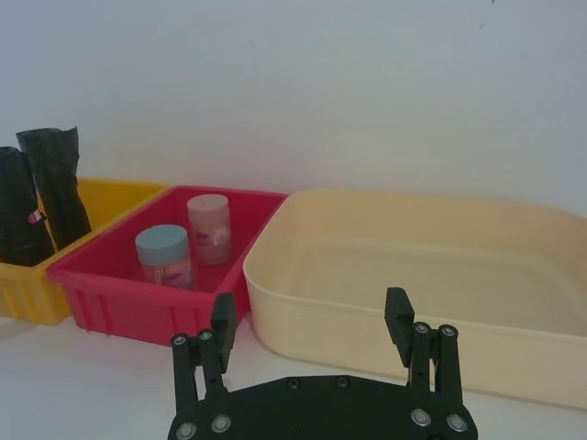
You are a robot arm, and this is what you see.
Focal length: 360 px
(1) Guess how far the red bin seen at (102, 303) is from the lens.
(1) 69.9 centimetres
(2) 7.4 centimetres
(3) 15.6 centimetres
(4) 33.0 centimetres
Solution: (4)
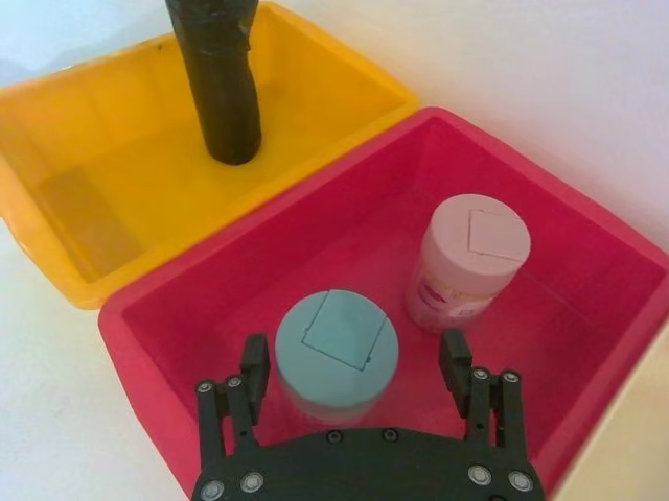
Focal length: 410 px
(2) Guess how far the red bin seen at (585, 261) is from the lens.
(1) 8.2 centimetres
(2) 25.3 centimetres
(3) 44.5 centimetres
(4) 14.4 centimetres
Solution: (2)
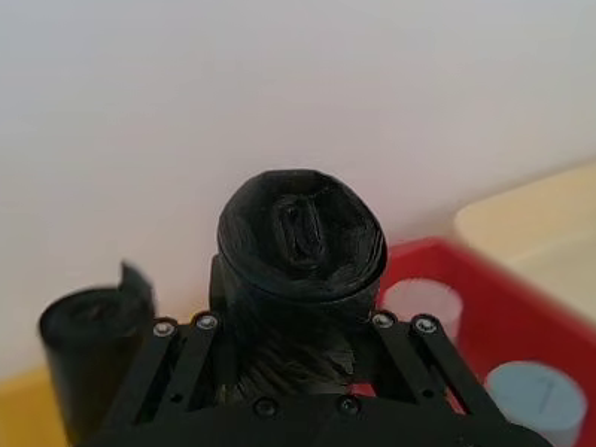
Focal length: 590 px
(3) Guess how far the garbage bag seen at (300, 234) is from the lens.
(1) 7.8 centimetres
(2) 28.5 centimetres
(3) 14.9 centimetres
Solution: (3)
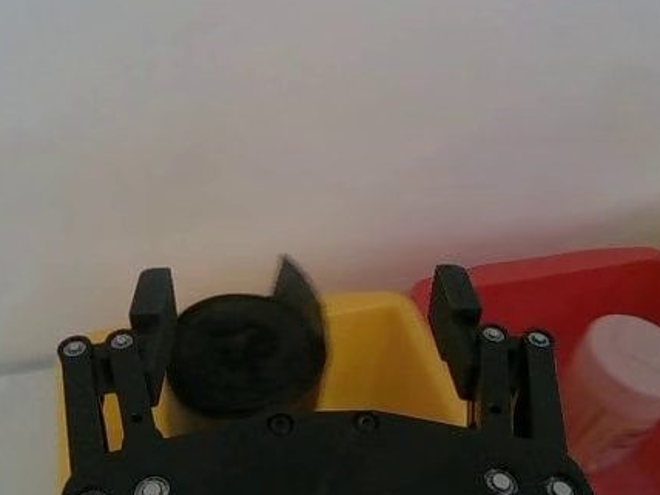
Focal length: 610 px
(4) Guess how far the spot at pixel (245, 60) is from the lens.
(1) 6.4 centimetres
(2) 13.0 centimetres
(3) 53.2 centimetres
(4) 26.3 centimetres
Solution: (4)
